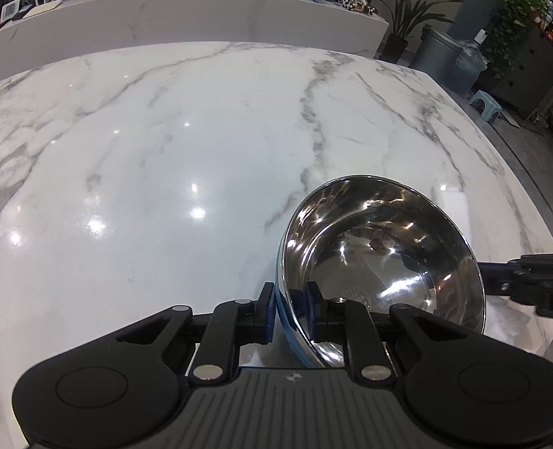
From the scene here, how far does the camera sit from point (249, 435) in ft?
0.138

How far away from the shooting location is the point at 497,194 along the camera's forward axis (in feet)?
1.026

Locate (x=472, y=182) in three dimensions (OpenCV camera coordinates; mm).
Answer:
(252, -55, 307)

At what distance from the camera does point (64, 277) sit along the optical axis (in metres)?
0.146

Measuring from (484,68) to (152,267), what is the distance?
219.4 cm

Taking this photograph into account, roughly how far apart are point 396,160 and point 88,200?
291 millimetres

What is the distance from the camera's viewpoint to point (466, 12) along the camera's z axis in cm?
118.7

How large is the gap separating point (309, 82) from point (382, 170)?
155 mm

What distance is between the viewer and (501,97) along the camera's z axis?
5.587 ft

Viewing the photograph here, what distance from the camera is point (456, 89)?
1.521 meters

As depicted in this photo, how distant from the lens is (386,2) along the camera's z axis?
1.157 m

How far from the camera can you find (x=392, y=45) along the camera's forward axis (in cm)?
128.4

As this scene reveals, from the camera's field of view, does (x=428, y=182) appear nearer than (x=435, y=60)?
Yes

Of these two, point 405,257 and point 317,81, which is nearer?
point 405,257

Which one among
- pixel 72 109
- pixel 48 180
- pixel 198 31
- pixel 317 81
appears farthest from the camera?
pixel 198 31

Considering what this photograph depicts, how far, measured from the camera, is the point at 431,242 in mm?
184

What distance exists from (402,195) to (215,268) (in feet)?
0.435

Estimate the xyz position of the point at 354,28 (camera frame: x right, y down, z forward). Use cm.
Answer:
(37.2, -96.4, 113.8)

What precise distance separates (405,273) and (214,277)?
12.6 centimetres

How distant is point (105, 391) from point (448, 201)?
0.321 metres

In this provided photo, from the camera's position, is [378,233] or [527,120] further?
[527,120]

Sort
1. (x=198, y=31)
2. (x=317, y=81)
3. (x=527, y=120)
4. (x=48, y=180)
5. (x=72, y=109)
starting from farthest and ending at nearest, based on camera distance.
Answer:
(x=527, y=120)
(x=198, y=31)
(x=317, y=81)
(x=72, y=109)
(x=48, y=180)

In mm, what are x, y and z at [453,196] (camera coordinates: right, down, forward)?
(196, -31, 277)
